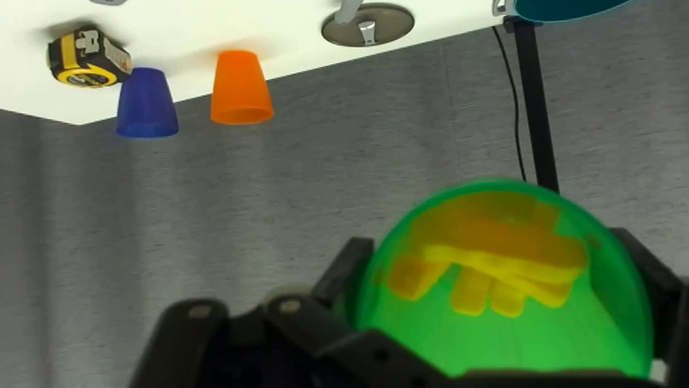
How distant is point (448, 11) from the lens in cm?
62.0

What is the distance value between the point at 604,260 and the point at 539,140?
0.612 meters

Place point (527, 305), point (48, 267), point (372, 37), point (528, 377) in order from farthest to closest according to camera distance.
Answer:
point (48, 267) > point (372, 37) > point (527, 305) > point (528, 377)

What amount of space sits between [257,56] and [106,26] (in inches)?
7.12

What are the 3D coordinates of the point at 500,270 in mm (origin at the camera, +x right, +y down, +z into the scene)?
(50, 24, 166)

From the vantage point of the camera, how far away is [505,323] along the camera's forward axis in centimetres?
16.5

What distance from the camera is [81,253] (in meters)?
1.483

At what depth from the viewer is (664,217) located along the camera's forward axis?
985 millimetres

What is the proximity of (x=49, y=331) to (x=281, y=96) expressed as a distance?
36.52 inches

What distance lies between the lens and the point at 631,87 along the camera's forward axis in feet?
3.277

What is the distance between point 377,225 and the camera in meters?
1.227

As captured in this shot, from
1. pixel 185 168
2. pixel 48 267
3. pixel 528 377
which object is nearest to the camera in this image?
pixel 528 377

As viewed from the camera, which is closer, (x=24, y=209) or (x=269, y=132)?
(x=269, y=132)

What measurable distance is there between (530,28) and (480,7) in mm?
100

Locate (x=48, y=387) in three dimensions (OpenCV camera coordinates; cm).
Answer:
(-80.9, 53.1, 151.6)

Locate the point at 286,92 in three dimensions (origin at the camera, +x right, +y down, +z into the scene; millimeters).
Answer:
(-139, -246, 1286)

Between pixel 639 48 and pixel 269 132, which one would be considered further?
pixel 269 132

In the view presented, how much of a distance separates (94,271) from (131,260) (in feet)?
0.397

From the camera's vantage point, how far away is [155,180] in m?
1.413

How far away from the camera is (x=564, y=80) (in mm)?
1038

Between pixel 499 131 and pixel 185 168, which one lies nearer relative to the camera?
pixel 499 131

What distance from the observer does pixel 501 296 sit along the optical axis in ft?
0.543

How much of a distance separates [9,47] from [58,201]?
99.7 cm
